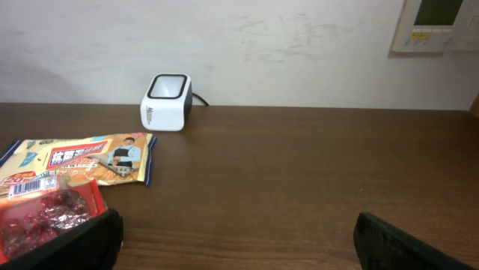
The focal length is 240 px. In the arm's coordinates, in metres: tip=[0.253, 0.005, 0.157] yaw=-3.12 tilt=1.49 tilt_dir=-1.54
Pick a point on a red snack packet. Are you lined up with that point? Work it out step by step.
Red snack packet: pixel (46, 207)
Going straight down, the gripper lands: below the picture
Gap right in the picture ≈ -0.210 m
Gap up in the picture ≈ 0.123 m
Picture right, in the arm's axes = (cos(yaw), sin(yaw)) = (cos(-3.12), sin(-3.12)) = (-1.000, -0.022)
Picture up, in the arm's axes = (-sin(yaw), cos(yaw)) = (0.022, -1.000)
Move = gap right × picture right + gap up × picture up = -0.210 × (-1.000, -0.022) + 0.123 × (0.022, -1.000) = (0.213, -0.118) m
Goal = tip + move = (0.253, 0.005) + (0.213, -0.118) = (0.466, -0.113) m
Distance to move = √(0.213² + (-0.118)²) = 0.244 m
Lined up (within 0.02 m)? 0.244 ≥ 0.02, so no
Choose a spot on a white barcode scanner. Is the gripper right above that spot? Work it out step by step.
White barcode scanner: pixel (165, 108)
Going straight down, the gripper lands: below the picture
Gap right in the picture ≈ -0.148 m
Gap up in the picture ≈ 0.382 m
Picture right, in the arm's axes = (cos(yaw), sin(yaw)) = (cos(-3.12), sin(-3.12)) = (-1.000, -0.022)
Picture up, in the arm's axes = (-sin(yaw), cos(yaw)) = (0.022, -1.000)
Move = gap right × picture right + gap up × picture up = -0.148 × (-1.000, -0.022) + 0.382 × (0.022, -1.000) = (0.156, -0.379) m
Goal = tip + move = (0.253, 0.005) + (0.156, -0.379) = (0.409, -0.374) m
Distance to move = √(0.156² + (-0.379)²) = 0.410 m
Lined up (within 0.02 m)? 0.410 ≥ 0.02, so no
